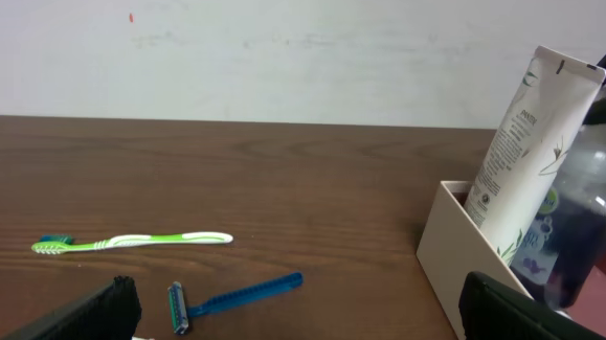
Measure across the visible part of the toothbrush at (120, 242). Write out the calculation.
Physical size ≈ 19.2 cm
Opposite edges: (32, 245), (231, 240)
Size in pixels = √((231 − 32)² + (245 − 240)²) = 199 px
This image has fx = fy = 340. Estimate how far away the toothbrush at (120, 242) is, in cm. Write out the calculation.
Depth = focal length × physical size / size in pixels = 340 × 19.2 / 199 = 32.8 cm
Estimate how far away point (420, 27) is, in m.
0.55
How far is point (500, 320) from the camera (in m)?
0.07
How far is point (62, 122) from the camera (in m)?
0.57
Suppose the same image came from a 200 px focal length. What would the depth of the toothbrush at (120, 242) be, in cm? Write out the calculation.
Depth = focal length × physical size / size in pixels = 200 × 19.2 / 199 = 19.3 cm
